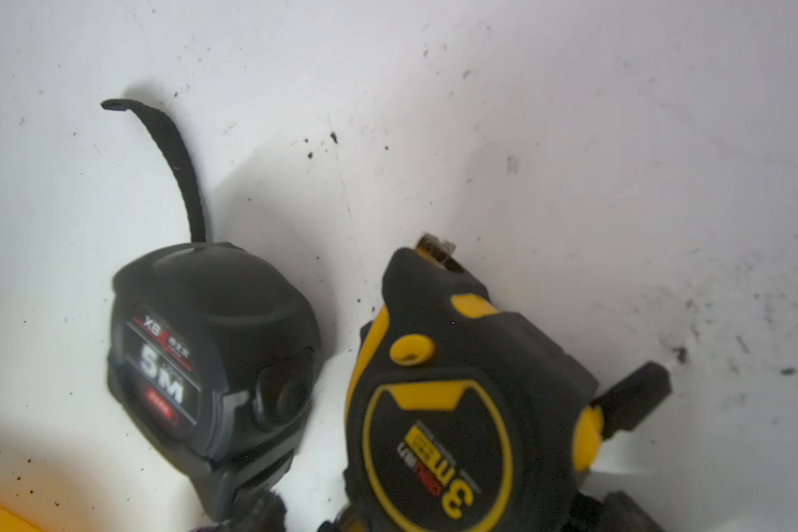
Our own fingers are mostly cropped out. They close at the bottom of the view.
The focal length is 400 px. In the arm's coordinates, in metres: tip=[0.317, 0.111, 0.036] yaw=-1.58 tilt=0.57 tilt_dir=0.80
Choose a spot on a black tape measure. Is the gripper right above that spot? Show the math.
Black tape measure: at (213, 349)
Where the gripper would land: (434, 514)
Gap right in the picture ≈ -0.062 m
Gap up in the picture ≈ 0.032 m
Picture right, in the arm's axes = (cos(yaw), sin(yaw)) = (cos(-1.58), sin(-1.58)) = (-0.009, -1.000)
Picture up, in the arm's axes = (-sin(yaw), cos(yaw)) = (1.000, -0.009)
Move = gap right * picture right + gap up * picture up = -0.062 * (-0.009, -1.000) + 0.032 * (1.000, -0.009) = (0.033, 0.062) m
Target = tip + move = (0.317, 0.111) + (0.033, 0.062) = (0.350, 0.173) m
Length of the move = sqrt(0.033^2 + 0.062^2) = 0.070 m
Lined up (within 0.02 m)? 0.070 >= 0.02, so no
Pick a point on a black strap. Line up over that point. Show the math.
Black strap: at (158, 123)
Where the gripper would land: (434, 514)
Gap right in the picture ≈ -0.137 m
Gap up in the picture ≈ 0.107 m
Picture right, in the arm's axes = (cos(yaw), sin(yaw)) = (cos(-1.58), sin(-1.58)) = (-0.009, -1.000)
Picture up, in the arm's axes = (-sin(yaw), cos(yaw)) = (1.000, -0.009)
Move = gap right * picture right + gap up * picture up = -0.137 * (-0.009, -1.000) + 0.107 * (1.000, -0.009) = (0.108, 0.136) m
Target = tip + move = (0.317, 0.111) + (0.108, 0.136) = (0.425, 0.247) m
Length of the move = sqrt(0.108^2 + 0.136^2) = 0.174 m
Already lined up (within 0.02 m)? 0.174 >= 0.02, so no
